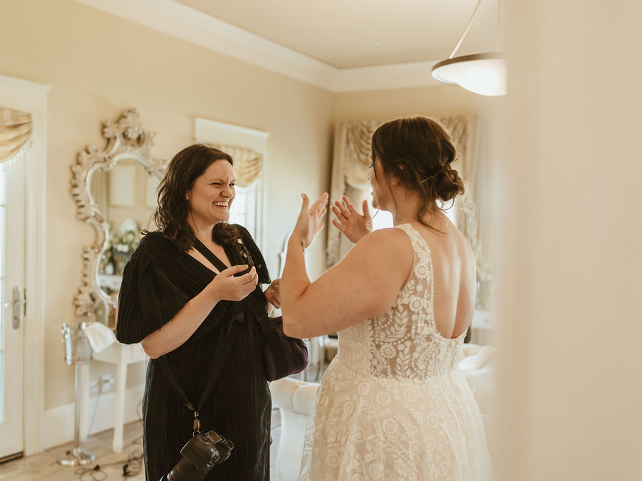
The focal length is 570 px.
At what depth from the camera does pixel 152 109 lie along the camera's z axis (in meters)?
4.38

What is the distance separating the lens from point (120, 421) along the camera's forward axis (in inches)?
146

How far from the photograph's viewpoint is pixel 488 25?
1.66 ft

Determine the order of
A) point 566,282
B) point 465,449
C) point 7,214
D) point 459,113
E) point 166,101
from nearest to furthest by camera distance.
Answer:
point 566,282 < point 465,449 < point 7,214 < point 166,101 < point 459,113

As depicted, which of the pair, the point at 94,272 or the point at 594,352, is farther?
the point at 94,272

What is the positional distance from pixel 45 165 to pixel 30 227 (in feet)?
1.33

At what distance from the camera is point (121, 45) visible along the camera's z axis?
161 inches

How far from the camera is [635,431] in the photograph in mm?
465

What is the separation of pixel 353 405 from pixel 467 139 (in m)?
4.70

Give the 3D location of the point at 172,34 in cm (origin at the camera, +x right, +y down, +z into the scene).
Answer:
(-118, -163, 451)

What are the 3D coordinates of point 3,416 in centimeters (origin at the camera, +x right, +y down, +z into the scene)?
(-195, 108, 349)

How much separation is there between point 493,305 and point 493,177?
0.10m

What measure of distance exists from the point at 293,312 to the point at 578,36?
0.85 m

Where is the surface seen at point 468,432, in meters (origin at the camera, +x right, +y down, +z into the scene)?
(0.35, 0.45, 1.33)

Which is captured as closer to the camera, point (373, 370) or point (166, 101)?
point (373, 370)

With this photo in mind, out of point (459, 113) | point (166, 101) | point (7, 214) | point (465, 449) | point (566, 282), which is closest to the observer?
point (566, 282)

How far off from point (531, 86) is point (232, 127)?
486 centimetres

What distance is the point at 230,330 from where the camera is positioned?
1.75m

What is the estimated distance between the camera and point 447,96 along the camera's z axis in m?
5.90

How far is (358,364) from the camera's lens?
53.7 inches

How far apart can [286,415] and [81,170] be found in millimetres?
2239

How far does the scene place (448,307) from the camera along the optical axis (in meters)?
1.29

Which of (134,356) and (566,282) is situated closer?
(566,282)
